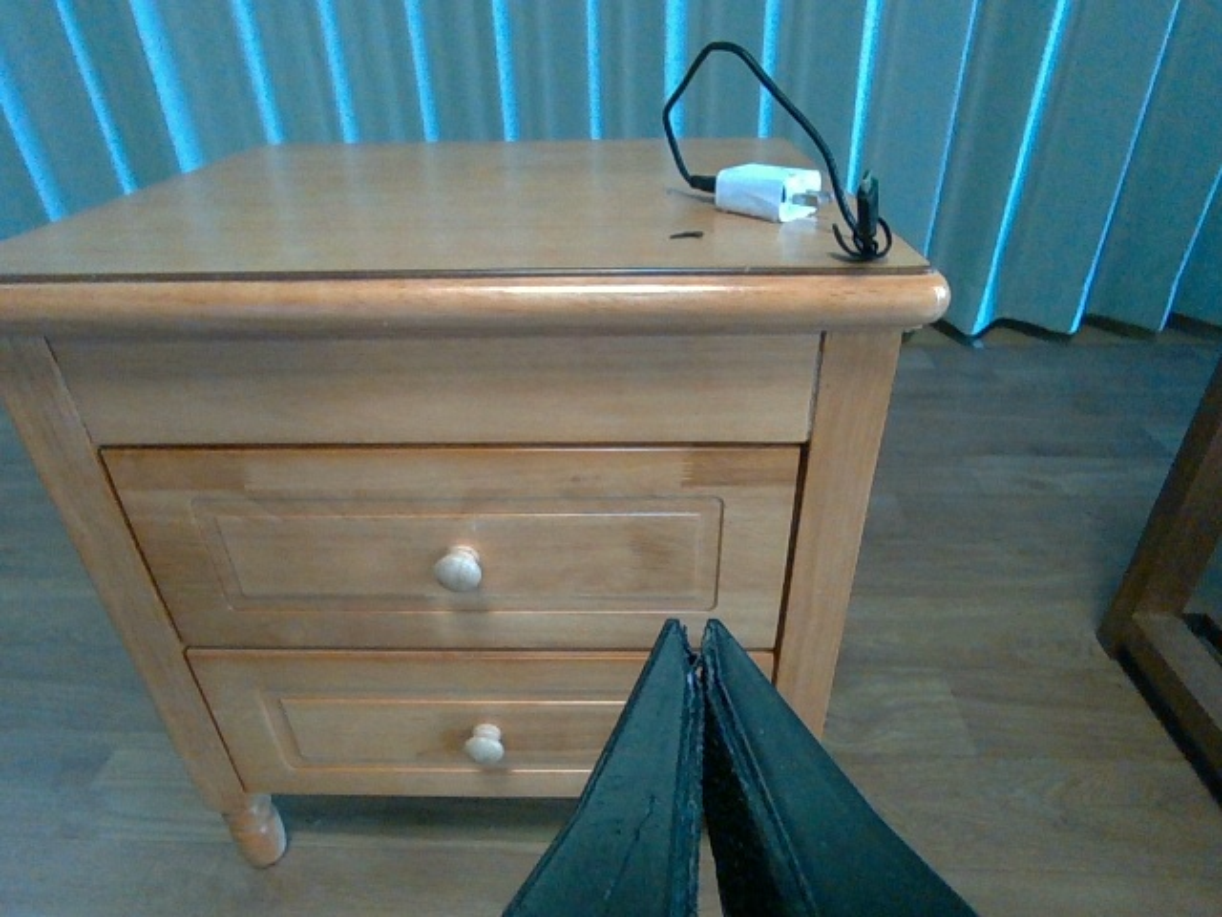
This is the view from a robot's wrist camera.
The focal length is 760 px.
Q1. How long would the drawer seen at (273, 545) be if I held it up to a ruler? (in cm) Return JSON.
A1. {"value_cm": 37.1}

